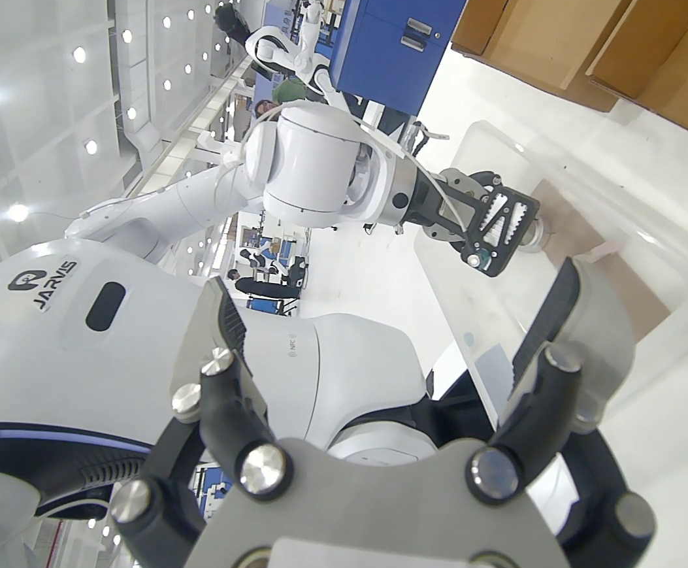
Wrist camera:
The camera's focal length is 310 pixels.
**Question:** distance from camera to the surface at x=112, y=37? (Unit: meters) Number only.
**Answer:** 3.710

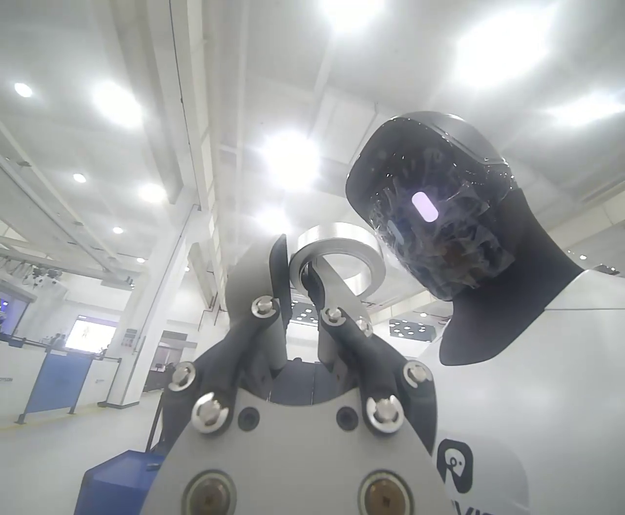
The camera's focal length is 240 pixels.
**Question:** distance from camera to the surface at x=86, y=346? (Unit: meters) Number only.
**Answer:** 5.095

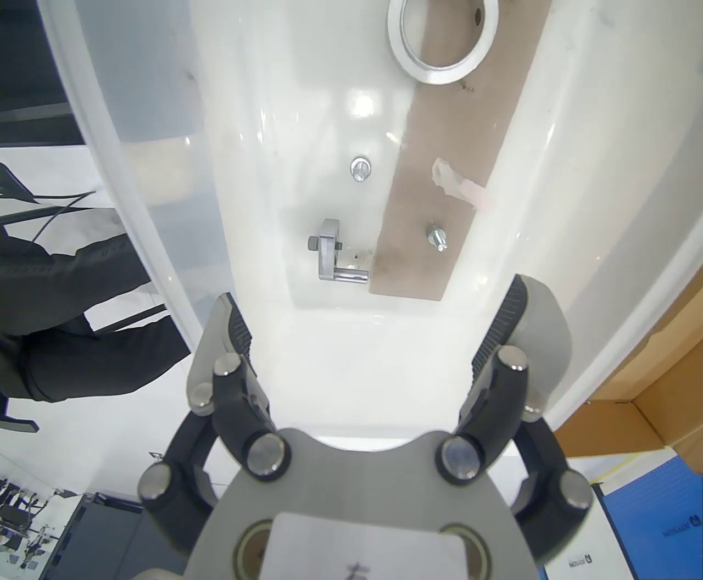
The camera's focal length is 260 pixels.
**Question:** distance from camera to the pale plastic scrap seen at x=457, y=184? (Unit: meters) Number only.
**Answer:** 0.169

